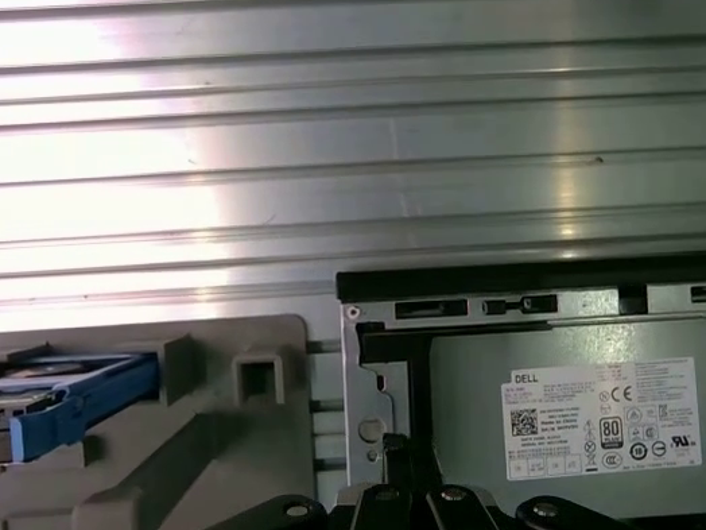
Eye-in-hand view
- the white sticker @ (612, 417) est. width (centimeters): 4.2
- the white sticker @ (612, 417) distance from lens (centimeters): 20.6
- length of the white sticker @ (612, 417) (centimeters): 7.6
